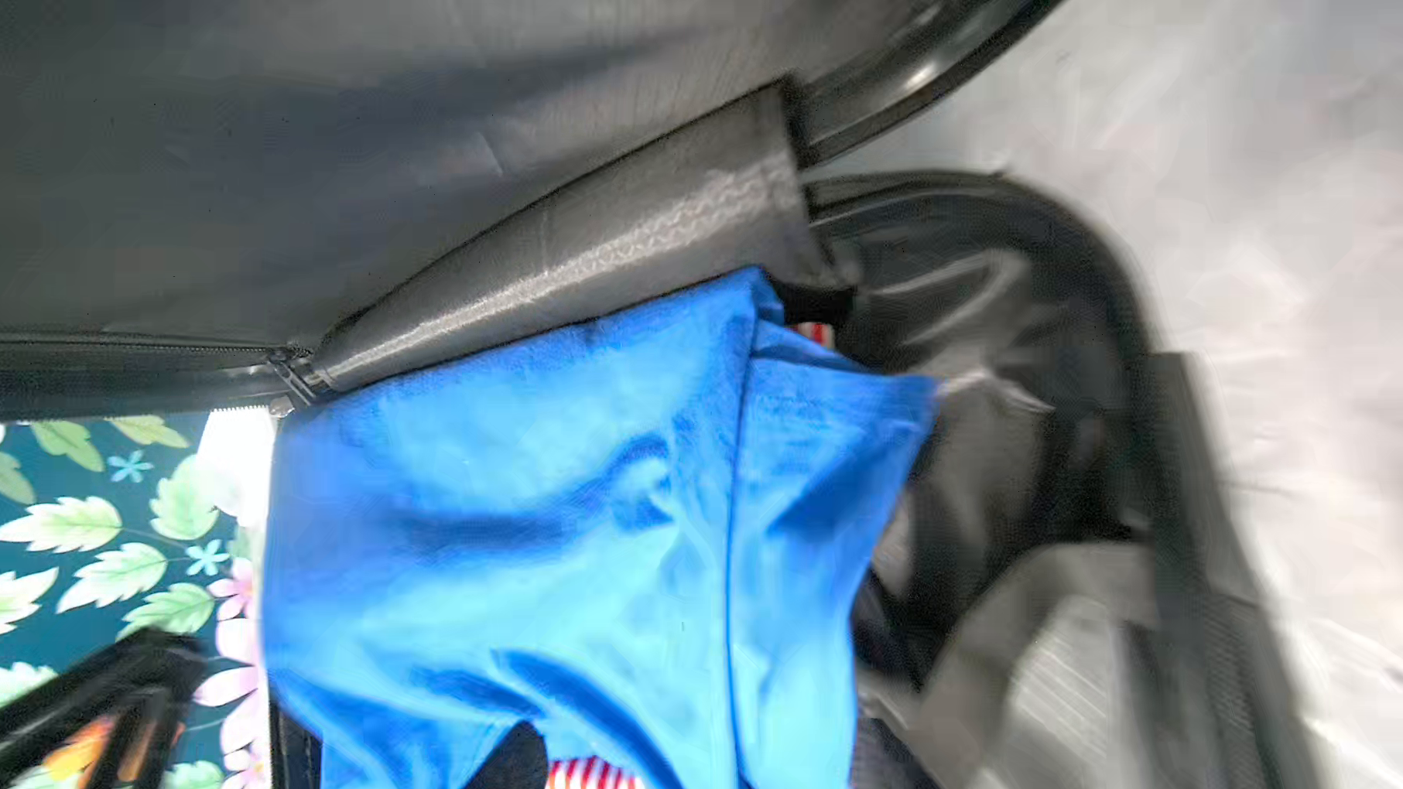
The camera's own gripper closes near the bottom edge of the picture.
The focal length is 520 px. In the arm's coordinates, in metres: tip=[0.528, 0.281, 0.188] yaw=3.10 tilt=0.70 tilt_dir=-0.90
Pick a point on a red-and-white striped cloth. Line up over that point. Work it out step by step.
Red-and-white striped cloth: pixel (590, 781)
Spot straight below the gripper: (810, 623)
Offset right in the image: about -0.123 m
Offset up in the image: about -0.099 m
Image right, in the arm's axes = (cos(yaw), sin(yaw)) = (cos(3.10), sin(3.10)) = (-0.999, 0.042)
Image up, in the arm's axes = (-sin(yaw), cos(yaw)) = (-0.042, -0.999)
Move = offset right * image right + offset up * image up = -0.123 * (-0.999, 0.042) + (-0.099) * (-0.042, -0.999) = (0.127, 0.094) m
Goal = tip + move = (0.528, 0.281) + (0.127, 0.094) = (0.655, 0.375) m
Distance to move = sqrt(0.127^2 + 0.094^2) = 0.158 m
Lined up to begin with (within 0.02 m)? 0.158 >= 0.02, so no
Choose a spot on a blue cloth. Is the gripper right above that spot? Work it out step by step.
Blue cloth: pixel (575, 527)
Spot straight below the gripper: (810, 623)
Offset right in the image: about -0.087 m
Offset up in the image: about 0.026 m
Image right, in the arm's axes = (cos(yaw), sin(yaw)) = (cos(3.10), sin(3.10)) = (-0.999, 0.042)
Image up, in the arm's axes = (-sin(yaw), cos(yaw)) = (-0.042, -0.999)
Move = offset right * image right + offset up * image up = -0.087 * (-0.999, 0.042) + 0.026 * (-0.042, -0.999) = (0.086, -0.030) m
Goal = tip + move = (0.528, 0.281) + (0.086, -0.030) = (0.614, 0.251) m
Distance to move = sqrt(0.086^2 + (-0.030)^2) = 0.091 m
Lined up (within 0.02 m)? 0.091 >= 0.02, so no
